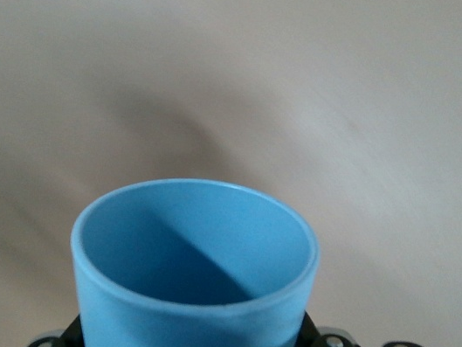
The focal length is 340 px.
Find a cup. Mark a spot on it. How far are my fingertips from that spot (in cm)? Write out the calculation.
Where the fingertips would meet: pixel (195, 300), depth ≈ 16.4 cm
Cup: pixel (195, 269), depth ≈ 15.9 cm
Ahead = object depth − fingertip depth = 15.9 − 16.4 = -0.5 cm
Right of the fingertips ≈ 0.0 cm
Down from the fingertips ≈ -1.6 cm
Distance = √(ahead² + right² + down²) = √((-0.5)² + 0.0² + (-1.6)²) = 1.7 cm
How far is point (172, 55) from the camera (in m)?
0.259
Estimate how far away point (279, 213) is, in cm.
13.4
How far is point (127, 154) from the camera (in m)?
0.279
